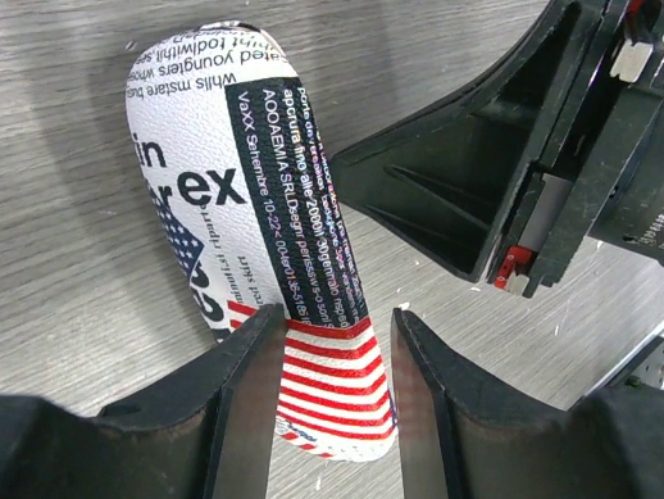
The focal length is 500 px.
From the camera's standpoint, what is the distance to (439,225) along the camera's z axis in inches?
7.58

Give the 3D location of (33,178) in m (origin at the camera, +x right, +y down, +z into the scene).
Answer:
(-0.095, -0.023, 0.162)

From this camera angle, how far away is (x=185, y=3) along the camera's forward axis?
0.177m

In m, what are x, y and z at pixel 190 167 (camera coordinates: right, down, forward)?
(-0.040, -0.023, 0.142)

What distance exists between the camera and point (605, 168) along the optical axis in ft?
0.458

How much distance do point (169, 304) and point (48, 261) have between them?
1.83 inches

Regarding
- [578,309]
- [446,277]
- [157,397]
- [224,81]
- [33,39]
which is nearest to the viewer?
[157,397]

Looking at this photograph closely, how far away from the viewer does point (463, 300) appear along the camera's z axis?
1.024 feet

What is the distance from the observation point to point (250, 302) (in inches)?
6.18

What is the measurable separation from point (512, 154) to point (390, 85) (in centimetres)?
9.4

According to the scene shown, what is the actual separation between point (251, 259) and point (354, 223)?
103 mm

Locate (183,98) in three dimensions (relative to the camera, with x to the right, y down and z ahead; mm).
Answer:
(-40, -41, 136)

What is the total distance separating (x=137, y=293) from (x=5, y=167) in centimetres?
6.0

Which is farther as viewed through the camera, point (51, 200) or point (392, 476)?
point (392, 476)

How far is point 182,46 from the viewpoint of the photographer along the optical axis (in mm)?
137

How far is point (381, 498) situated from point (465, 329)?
118mm

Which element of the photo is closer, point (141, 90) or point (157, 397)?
point (157, 397)

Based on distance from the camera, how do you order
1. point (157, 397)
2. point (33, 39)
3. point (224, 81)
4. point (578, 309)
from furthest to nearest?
point (578, 309) > point (33, 39) > point (224, 81) > point (157, 397)

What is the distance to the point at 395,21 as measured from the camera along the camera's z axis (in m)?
0.233

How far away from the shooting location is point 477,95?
155 millimetres

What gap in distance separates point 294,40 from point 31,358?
0.154 metres

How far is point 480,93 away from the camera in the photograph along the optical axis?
0.154 metres
